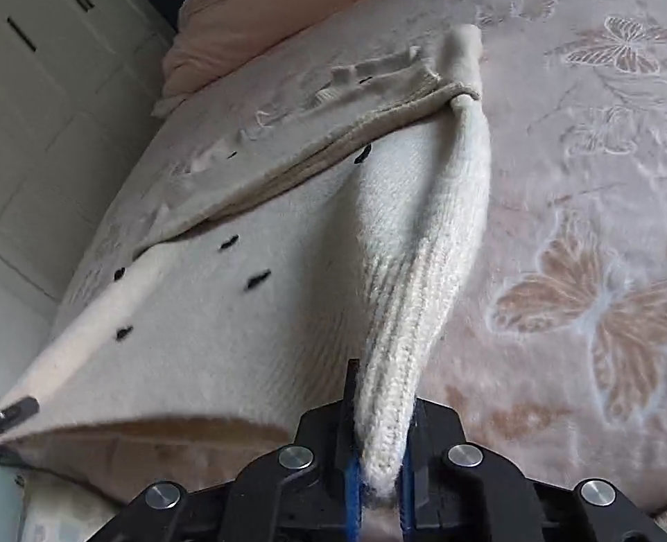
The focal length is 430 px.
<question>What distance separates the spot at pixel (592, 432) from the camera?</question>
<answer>17.5 cm</answer>
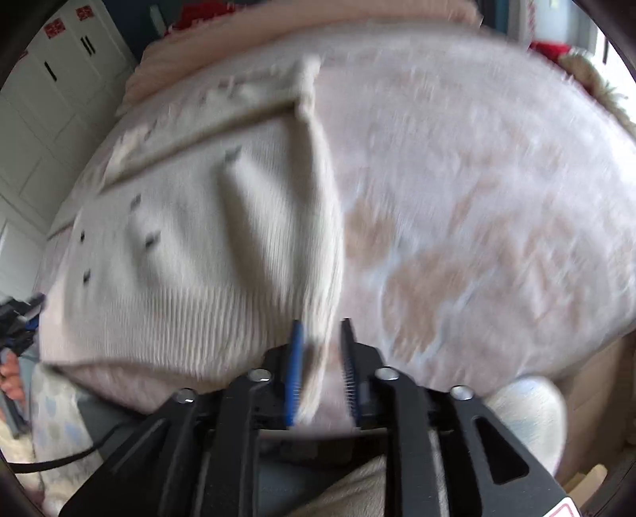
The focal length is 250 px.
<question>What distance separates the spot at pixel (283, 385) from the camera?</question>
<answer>7.5 cm</answer>
